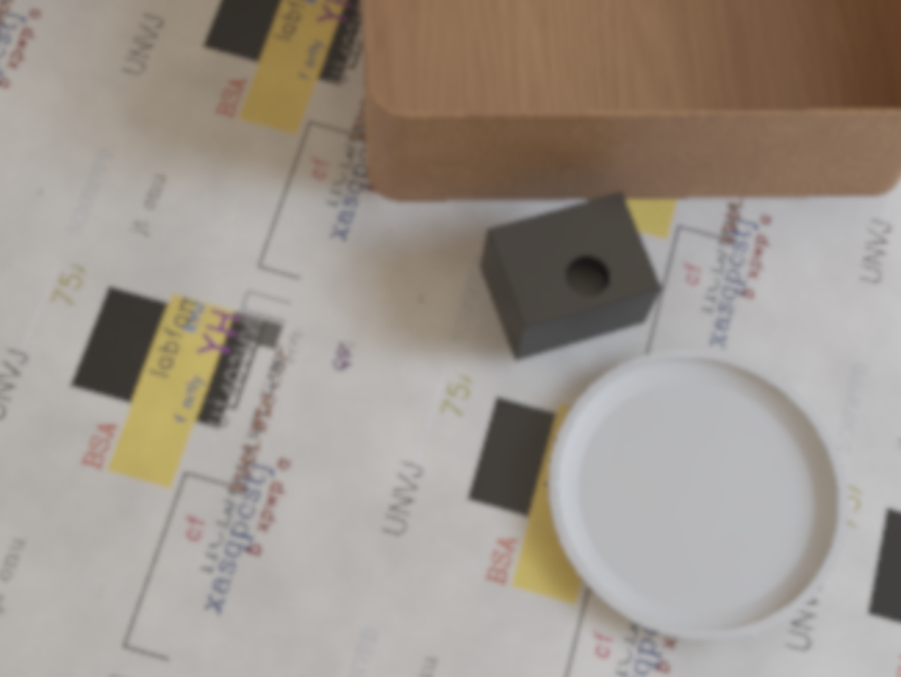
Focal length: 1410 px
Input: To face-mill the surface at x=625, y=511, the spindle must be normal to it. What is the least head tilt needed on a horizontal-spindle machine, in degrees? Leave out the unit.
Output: 90
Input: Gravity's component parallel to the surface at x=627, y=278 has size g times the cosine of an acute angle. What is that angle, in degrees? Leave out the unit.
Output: 89
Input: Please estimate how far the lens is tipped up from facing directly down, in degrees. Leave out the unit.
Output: 23
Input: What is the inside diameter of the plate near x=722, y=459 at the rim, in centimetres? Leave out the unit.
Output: 13.2
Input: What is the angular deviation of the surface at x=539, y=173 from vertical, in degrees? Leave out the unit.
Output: 0
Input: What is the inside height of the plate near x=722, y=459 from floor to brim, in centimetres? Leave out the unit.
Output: 0.7
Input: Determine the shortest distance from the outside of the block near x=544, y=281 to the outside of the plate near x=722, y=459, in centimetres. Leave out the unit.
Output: 1.9
